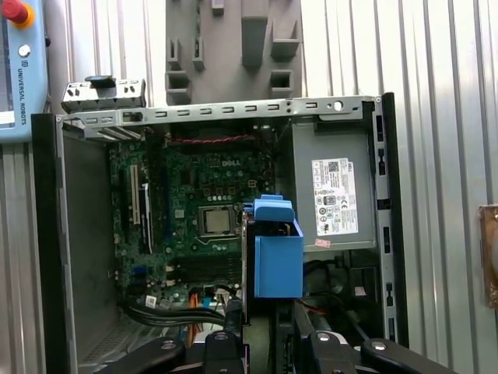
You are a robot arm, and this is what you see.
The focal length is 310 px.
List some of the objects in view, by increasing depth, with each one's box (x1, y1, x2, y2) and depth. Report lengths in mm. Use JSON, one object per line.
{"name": "blue plastic bracket", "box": [254, 196, 303, 298], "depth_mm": 122}
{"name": "blue plastic bracket", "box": [0, 0, 48, 143], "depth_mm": 429}
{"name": "green motherboard", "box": [109, 136, 275, 303], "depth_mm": 454}
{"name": "gray plastic tool holder", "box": [165, 0, 302, 105], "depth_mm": 466}

